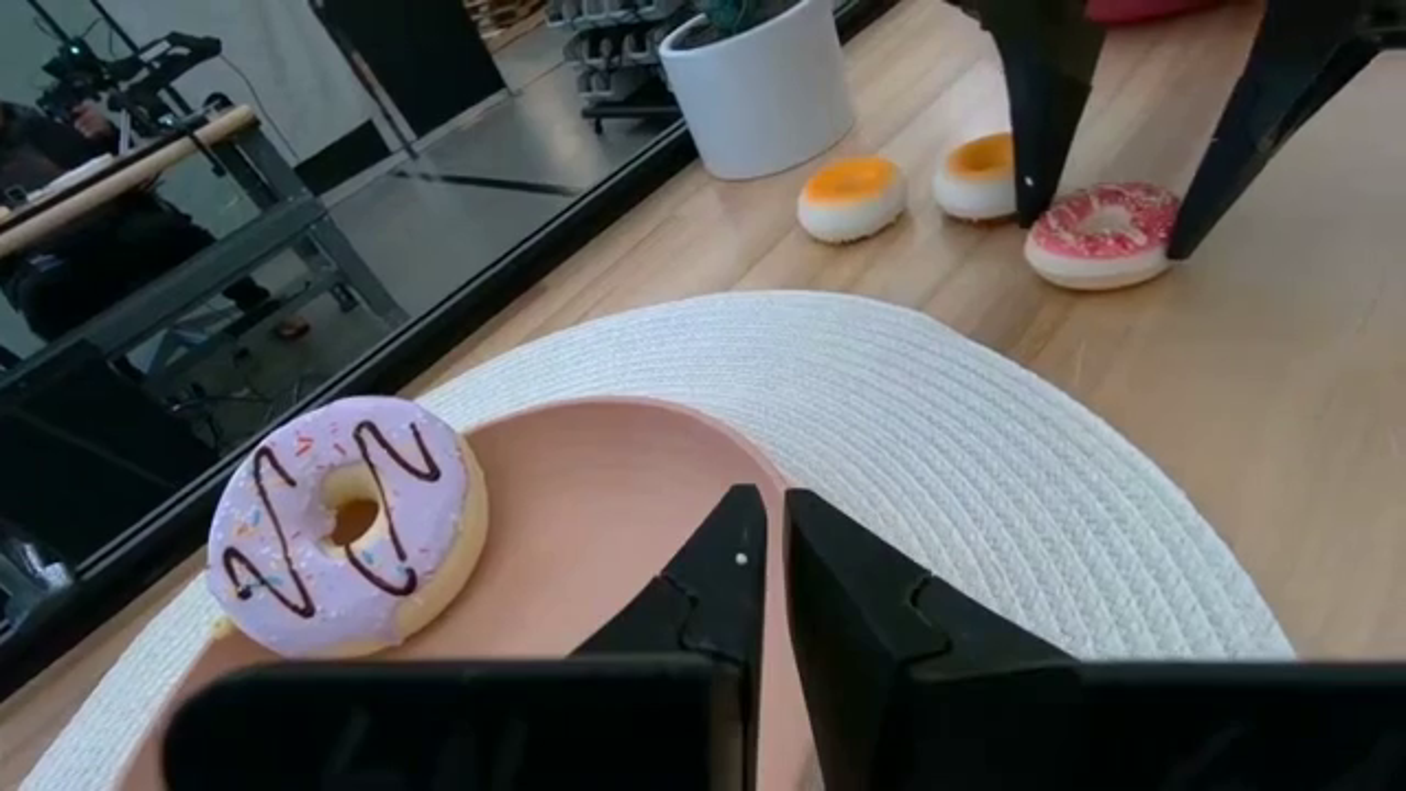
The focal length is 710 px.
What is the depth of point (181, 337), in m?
2.21
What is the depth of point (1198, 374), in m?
0.20
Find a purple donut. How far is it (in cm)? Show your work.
Pixel: (343, 524)
Opposite edges: (211, 527), (484, 527)
Span in the image = 484 - 211 = 273 px
Actual span: about 8.1 cm
Distance = focal length * actual span / span in the image = 710 * 8.1 / 273 = 21.1 cm
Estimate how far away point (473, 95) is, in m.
3.71
